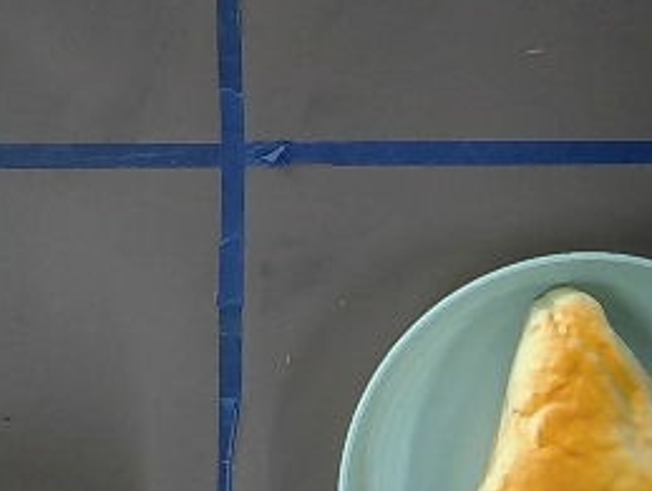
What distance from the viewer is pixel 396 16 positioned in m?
0.48

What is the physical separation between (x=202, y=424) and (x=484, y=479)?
118mm

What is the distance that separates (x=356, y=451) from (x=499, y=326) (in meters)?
0.08

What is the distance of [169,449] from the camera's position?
0.49 meters

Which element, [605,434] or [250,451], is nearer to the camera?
[605,434]

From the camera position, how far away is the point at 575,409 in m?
0.45

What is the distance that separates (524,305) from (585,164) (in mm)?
65

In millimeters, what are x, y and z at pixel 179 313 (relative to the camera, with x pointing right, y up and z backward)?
(-61, -28, -482)

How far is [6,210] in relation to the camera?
1.545 ft

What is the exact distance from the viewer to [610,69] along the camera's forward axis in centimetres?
48.6

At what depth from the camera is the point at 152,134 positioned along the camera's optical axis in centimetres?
47.3

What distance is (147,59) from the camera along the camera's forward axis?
46.9 centimetres

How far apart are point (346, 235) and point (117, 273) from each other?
0.10 m

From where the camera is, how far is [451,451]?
49.1cm

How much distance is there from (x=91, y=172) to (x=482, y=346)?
17.5cm

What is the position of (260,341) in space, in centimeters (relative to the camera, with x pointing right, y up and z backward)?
(-2.7, -4.0, -48.6)

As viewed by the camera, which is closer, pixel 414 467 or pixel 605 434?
pixel 605 434

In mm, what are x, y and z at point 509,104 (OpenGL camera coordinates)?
(76, 58, -484)

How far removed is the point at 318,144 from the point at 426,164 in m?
0.05

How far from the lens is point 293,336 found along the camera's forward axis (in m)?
0.49
